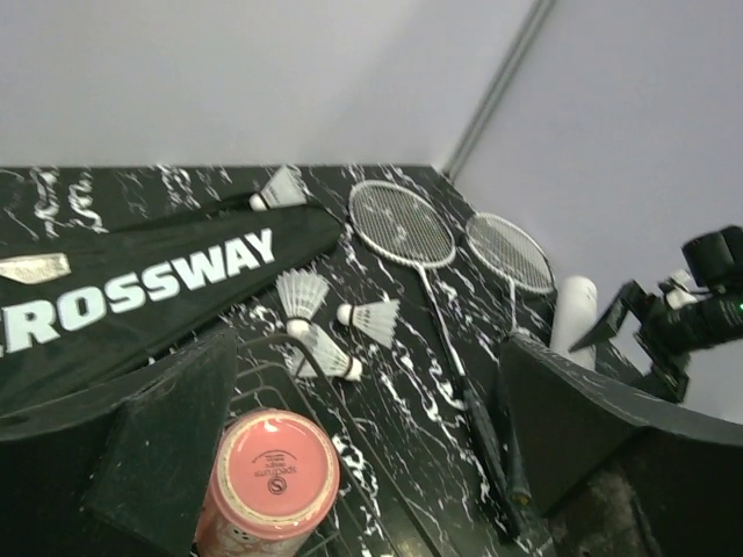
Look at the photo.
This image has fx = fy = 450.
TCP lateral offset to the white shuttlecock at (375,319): 0.3cm to the right
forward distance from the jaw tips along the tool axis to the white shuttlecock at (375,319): 26.2cm
